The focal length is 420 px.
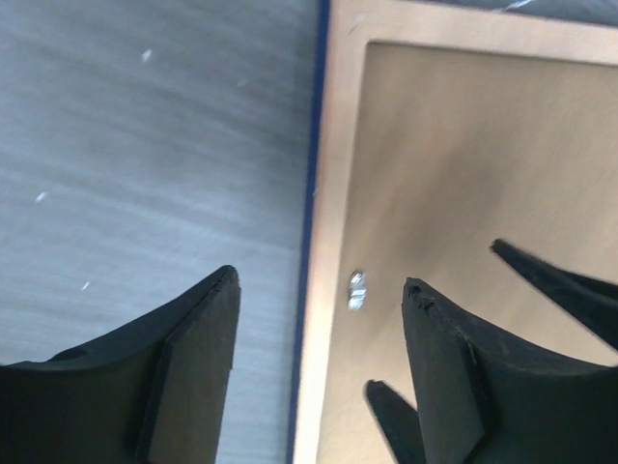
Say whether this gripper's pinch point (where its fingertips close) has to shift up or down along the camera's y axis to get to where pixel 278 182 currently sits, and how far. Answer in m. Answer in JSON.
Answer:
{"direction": "up", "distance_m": 0.042}

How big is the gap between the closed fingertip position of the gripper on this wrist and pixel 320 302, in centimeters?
7.8

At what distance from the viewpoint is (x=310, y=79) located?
17.8cm

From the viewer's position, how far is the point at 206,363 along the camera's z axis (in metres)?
0.110

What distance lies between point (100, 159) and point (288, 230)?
8.7 centimetres

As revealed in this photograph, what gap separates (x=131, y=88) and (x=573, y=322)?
30.5 cm

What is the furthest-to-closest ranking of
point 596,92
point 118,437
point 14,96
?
point 596,92, point 14,96, point 118,437

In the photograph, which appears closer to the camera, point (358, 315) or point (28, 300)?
point (28, 300)

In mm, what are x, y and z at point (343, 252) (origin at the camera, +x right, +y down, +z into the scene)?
(18, 11, 220)

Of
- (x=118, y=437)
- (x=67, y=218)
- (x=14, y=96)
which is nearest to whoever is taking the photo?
(x=118, y=437)

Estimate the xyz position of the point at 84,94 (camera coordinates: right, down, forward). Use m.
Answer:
(-0.086, -0.053, 0.163)

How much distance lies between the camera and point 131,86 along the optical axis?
0.166 metres

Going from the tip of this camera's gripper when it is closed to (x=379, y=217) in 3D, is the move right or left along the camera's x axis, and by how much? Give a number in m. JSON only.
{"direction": "right", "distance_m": 0.032}

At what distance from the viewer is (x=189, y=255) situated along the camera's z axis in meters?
0.203

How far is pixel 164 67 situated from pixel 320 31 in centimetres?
6.4

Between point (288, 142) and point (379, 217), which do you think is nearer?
point (288, 142)

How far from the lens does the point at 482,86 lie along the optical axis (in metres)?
0.195

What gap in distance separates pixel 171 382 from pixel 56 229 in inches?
5.14

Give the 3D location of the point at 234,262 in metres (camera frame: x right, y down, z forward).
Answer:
(-0.037, 0.015, 0.210)

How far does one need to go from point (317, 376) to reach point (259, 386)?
3.5cm

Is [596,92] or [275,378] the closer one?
[596,92]

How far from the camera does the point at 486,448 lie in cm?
7.0

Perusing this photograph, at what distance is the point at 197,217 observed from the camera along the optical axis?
19.5 cm

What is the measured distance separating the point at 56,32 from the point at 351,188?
0.132m

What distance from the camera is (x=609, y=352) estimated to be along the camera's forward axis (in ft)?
1.012

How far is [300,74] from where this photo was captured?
0.177 metres

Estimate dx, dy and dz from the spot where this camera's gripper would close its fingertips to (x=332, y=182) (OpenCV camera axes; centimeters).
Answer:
(0.6, -4.1, 4.0)
